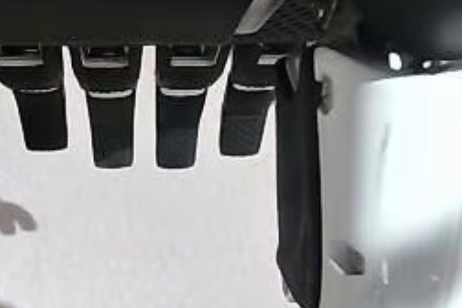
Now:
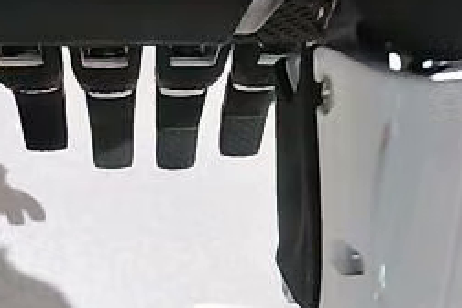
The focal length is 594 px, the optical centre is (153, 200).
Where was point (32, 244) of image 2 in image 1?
[8, 268]
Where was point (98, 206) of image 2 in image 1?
[77, 228]
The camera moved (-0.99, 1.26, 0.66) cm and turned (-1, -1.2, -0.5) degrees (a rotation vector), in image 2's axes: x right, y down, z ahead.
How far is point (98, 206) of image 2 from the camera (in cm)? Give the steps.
Match in image 1: (77, 228)
Lens distortion: small
With the camera's turn undone = (77, 228) rotated by (1, 1.2, 0.5) degrees = (89, 217)
Parallax in y = 217 - 206 = 11 px
Pixels from centre = 217 - 200 = 17 px
Depth = (focal length * move down - pixels from centre * move ahead) / parallax = (594 * 1.26 - 17 * 0.66) / 11 = (748.44 - 11.22) / 11 = 737.22 / 11 = 67.0 cm
